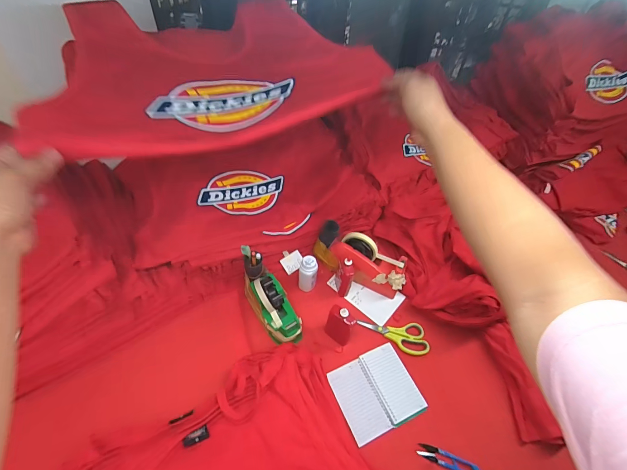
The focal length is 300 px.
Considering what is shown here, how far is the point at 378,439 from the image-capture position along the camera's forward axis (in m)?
0.547

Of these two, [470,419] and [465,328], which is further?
[465,328]

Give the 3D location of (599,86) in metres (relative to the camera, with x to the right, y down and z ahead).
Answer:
(0.889, -0.463, 0.944)

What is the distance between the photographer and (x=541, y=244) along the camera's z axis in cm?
29.1

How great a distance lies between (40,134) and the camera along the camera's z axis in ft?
1.148

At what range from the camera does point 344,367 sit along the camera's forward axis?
0.626m

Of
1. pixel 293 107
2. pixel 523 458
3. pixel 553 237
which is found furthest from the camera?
pixel 523 458

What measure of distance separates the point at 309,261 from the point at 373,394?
0.965 feet

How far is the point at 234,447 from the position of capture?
51.1 centimetres

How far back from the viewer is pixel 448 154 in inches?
14.67

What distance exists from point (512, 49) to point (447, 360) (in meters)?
0.958

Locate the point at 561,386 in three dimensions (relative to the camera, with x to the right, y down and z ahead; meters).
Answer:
(0.186, 0.114, 0.228)

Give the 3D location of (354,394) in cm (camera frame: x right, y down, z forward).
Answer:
(8.0, 31.3, 59.6)

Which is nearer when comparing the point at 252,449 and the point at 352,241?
the point at 252,449

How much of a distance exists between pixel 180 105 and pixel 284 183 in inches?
14.86

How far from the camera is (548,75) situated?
88.2cm

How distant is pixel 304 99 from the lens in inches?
19.32

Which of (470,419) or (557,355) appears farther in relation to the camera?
(470,419)

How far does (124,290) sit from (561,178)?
1.221m

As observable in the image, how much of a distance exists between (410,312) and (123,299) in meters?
0.613

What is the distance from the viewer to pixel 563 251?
28.1cm

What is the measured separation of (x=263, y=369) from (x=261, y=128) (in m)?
0.430

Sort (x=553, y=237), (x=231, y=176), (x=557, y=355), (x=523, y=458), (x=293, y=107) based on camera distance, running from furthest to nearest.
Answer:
(x=231, y=176) → (x=523, y=458) → (x=293, y=107) → (x=553, y=237) → (x=557, y=355)
